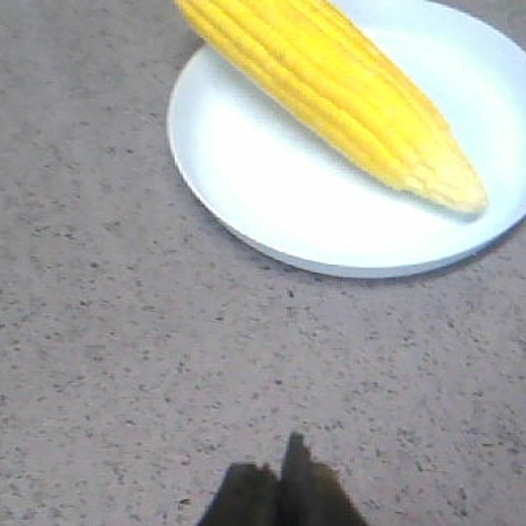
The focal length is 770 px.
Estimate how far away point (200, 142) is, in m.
0.374
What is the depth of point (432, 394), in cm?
30.7
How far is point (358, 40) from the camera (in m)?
0.348
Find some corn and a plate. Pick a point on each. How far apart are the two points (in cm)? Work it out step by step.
Corn: at (301, 48), depth ≈ 34.5 cm
Plate: at (255, 166), depth ≈ 37.3 cm
Gap across the image ≈ 5.1 cm
Depth gap = 37.3 - 34.5 = 2.8 cm
Total distance = √(gap across the image² + depth gap²) = √(5.1² + 2.8²) = 5.8 cm
